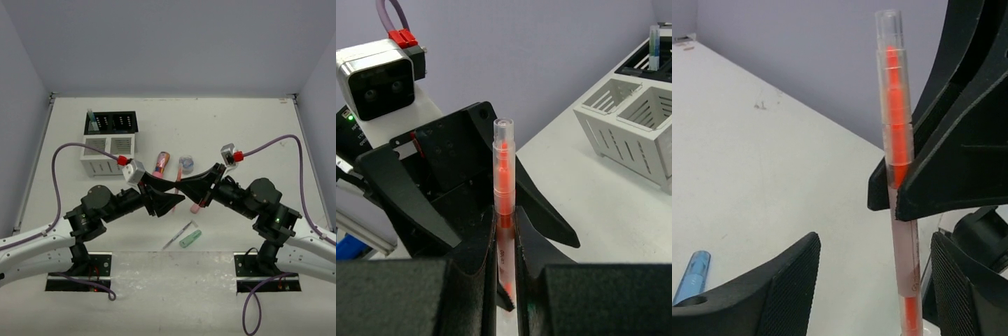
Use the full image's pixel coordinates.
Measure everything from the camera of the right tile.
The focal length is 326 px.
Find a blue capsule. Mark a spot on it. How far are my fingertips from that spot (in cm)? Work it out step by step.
Where the fingertips would meet: at (871, 255), depth ≈ 14.8 cm
Blue capsule: at (692, 278), depth ≈ 36.8 cm
Forward = object depth - fingertip depth = 36.8 - 14.8 = 22.0 cm
Right of the fingertips ≈ -21.7 cm
Down from the fingertips ≈ 6.2 cm
Straight-line distance = √(forward² + right² + down²) = √(22.0² + (-21.7)² + 6.2²) = 31.5 cm
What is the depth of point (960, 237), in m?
0.450
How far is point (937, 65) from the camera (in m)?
0.142
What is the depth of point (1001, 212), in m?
0.444
